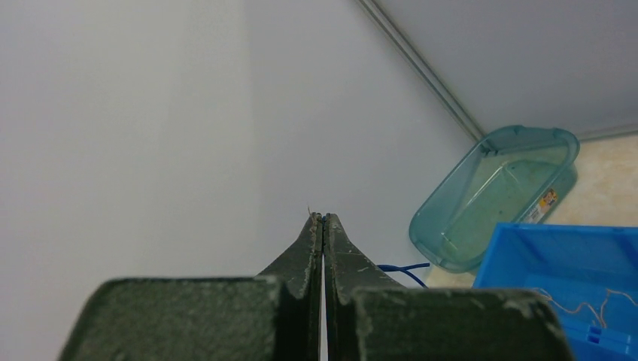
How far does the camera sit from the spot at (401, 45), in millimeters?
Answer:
Maybe 800 millimeters.
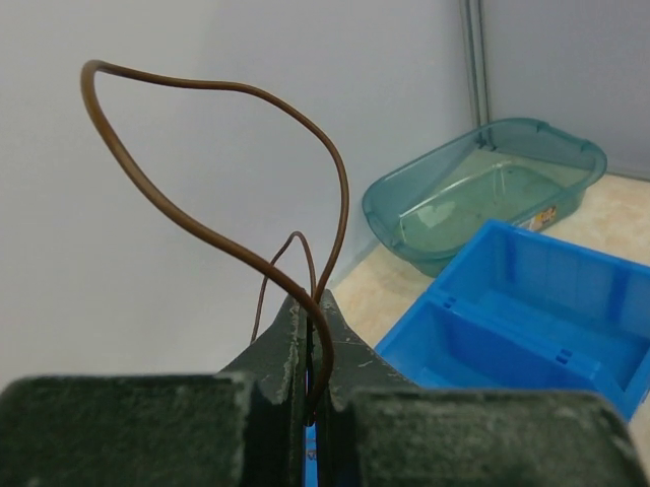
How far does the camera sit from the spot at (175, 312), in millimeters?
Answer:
Maybe 614 millimeters.
